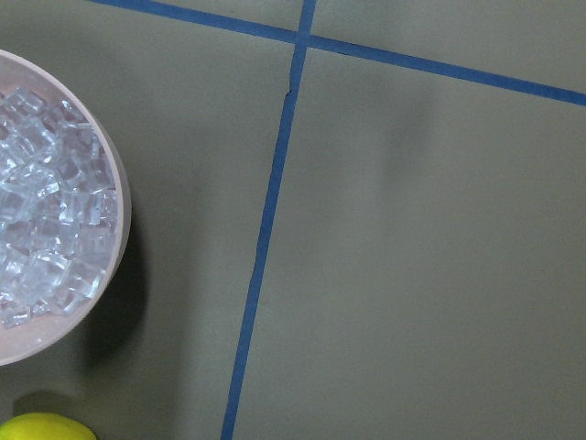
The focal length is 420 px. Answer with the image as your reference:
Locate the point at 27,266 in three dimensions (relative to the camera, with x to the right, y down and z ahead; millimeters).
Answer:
(-190, 34, 300)

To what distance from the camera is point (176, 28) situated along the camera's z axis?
13.62 inches

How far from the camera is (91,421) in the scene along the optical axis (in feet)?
1.209

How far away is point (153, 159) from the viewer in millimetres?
353

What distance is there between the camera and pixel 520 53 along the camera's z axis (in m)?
0.361

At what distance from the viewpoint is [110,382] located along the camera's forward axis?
1.203ft

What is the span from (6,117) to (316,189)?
0.774 feet

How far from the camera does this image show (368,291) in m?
0.372

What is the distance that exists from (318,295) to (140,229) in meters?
0.162

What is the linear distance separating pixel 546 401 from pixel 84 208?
42.8 centimetres

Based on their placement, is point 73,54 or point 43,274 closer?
point 43,274

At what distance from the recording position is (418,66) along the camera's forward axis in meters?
0.358

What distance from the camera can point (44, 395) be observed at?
1.196ft

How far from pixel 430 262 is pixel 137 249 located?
0.253 meters

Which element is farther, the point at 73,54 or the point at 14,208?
the point at 73,54

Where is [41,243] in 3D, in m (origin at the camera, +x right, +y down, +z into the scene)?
(-0.179, 0.018, 0.301)

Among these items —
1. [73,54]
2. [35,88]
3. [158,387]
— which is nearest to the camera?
[35,88]

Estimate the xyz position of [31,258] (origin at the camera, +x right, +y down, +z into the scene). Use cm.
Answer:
(-18.7, 2.9, 30.0)

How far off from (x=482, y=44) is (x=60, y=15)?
0.349 m

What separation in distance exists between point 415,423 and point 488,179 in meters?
0.229

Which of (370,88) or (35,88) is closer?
(35,88)

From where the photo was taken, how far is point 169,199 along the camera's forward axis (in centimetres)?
35.7

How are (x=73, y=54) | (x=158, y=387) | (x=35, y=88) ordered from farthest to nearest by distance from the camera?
(x=158, y=387) > (x=73, y=54) > (x=35, y=88)
